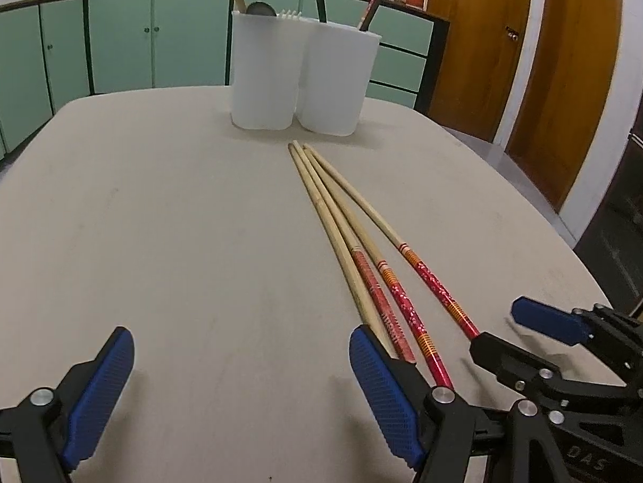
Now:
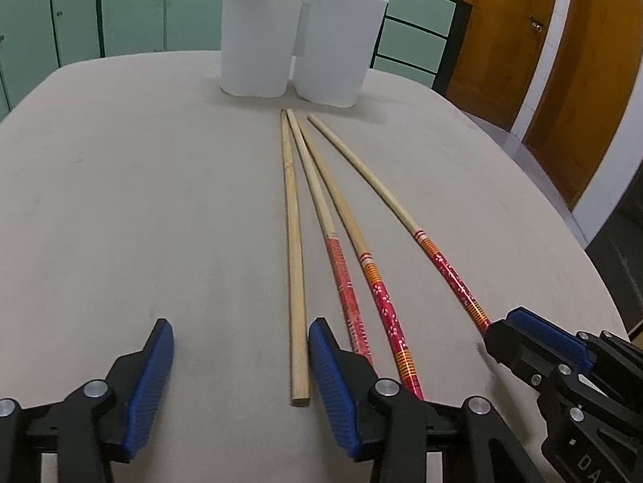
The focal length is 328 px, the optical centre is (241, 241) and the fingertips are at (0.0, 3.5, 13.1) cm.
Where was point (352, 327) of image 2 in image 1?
[394, 334]
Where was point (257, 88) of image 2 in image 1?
[267, 121]
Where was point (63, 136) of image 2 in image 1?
[92, 170]
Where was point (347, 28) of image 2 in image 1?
[346, 64]
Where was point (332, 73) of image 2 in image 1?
[333, 105]
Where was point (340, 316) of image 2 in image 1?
[378, 322]
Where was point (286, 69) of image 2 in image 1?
[291, 103]
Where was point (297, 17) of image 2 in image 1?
[301, 55]
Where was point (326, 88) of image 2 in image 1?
[327, 119]
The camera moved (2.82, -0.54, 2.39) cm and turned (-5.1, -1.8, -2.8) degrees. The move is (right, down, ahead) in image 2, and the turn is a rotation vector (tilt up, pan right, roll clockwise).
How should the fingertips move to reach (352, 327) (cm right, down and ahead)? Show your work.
In image 1: (394, 334)
Lens distortion: too large to triangulate
Estimated depth ≈ 12.9 cm
Right of the camera ≈ 4.7 cm
Down from the camera ≈ 3.6 cm
From the fingertips = (right, down, depth) − fingertips = (4.7, 3.6, 12.9) − (0.0, 3.5, 13.1) = (4.7, 0.1, -0.2) cm
Between the fingers? maybe
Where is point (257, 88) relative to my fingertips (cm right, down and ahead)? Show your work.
In image 1: (267, 121)
Lens distortion: small
Corrected for the turn = (267, 121) rotated by (5.1, 1.8, 2.8) degrees = (285, 88)
Disparity in x = 285 − 257 = 28 px
Pixels from centre = 285 − 241 = 44 px
Depth = (focal length × move right − pixels from centre × move ahead) ÷ disparity = (328 × 2.82 − 44 × 2.39) ÷ 28 = (924.96 − 105.16) ÷ 28 = 819.8 ÷ 28 = 29.3 cm
Right of the camera ≈ 1.5 cm
Down from the camera ≈ -14.8 cm
From the fingertips = (right, down, depth) − fingertips = (1.5, -14.8, 29.3) − (0.0, 3.5, 13.1) = (1.5, -18.3, 16.2) cm
Between the fingers? no
